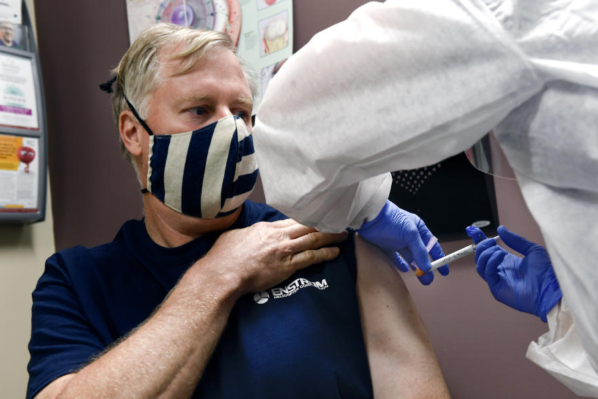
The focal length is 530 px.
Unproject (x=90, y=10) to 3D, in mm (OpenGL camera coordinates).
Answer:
(-923, 839, -2347)

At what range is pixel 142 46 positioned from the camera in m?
1.50

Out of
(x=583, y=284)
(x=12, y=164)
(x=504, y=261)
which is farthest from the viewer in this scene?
(x=12, y=164)

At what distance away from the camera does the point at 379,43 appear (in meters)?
0.73

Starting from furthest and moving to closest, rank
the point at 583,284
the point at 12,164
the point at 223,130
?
1. the point at 12,164
2. the point at 223,130
3. the point at 583,284

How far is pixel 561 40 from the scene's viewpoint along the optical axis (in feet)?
2.22

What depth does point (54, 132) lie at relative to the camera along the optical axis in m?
2.43

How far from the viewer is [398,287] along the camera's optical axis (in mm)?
1315

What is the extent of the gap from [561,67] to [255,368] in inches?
33.8

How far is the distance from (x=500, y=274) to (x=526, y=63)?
56 cm

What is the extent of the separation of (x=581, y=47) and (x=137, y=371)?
3.11 ft

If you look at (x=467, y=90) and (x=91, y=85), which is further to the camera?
(x=91, y=85)

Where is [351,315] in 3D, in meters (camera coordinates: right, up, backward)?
(0.13, -0.28, -1.30)

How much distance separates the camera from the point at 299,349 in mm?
1199

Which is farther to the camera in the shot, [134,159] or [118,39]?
[118,39]

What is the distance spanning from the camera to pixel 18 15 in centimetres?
220

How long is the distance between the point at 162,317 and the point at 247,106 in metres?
0.64

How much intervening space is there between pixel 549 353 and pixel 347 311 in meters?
0.52

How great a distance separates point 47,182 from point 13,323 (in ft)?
2.01

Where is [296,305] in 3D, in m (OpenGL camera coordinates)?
(-0.01, -0.26, -1.27)

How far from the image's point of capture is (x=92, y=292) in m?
1.31

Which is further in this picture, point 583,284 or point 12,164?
point 12,164

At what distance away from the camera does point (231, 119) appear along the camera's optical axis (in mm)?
1380
